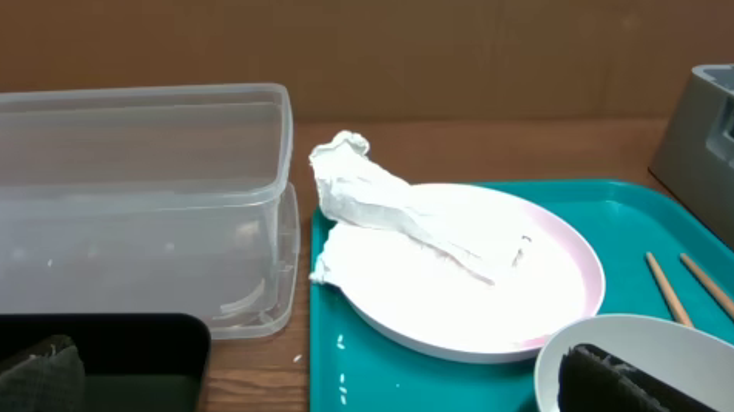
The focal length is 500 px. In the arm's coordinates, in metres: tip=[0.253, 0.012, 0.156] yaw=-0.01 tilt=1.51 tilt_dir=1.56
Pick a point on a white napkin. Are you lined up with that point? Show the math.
White napkin: at (369, 199)
Where the gripper would land if lowered vertically: below the image
Gap right in the image ≈ 0.034 m
Gap up in the image ≈ 0.259 m
Image right, in the arm's axes = (cos(yaw), sin(yaw)) = (cos(-0.01), sin(-0.01)) = (1.000, -0.010)
Image up, in the arm's axes = (-sin(yaw), cos(yaw)) = (0.010, 1.000)
Move = gap right × image right + gap up × image up = 0.034 × (1.000, -0.010) + 0.259 × (0.010, 1.000) = (0.037, 0.259) m
New position = tip + move = (0.253, 0.012) + (0.037, 0.259) = (0.290, 0.271) m
Distance to move = √(0.037² + 0.259²) = 0.262 m
Lined up (within 0.02 m)? 0.262 ≥ 0.02, so no
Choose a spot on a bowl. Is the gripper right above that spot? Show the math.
Bowl: at (690, 360)
Where the gripper would land if lowered vertically: below the image
Gap right in the image ≈ 0.187 m
Gap up in the image ≈ 0.111 m
Image right, in the arm's axes = (cos(yaw), sin(yaw)) = (cos(-0.01), sin(-0.01)) = (1.000, -0.010)
Image up, in the arm's axes = (-sin(yaw), cos(yaw)) = (0.010, 1.000)
Move = gap right × image right + gap up × image up = 0.187 × (1.000, -0.010) + 0.111 × (0.010, 1.000) = (0.188, 0.109) m
New position = tip + move = (0.253, 0.012) + (0.188, 0.109) = (0.441, 0.121) m
Distance to move = √(0.188² + 0.109²) = 0.217 m
Lined up (within 0.02 m)? 0.217 ≥ 0.02, so no
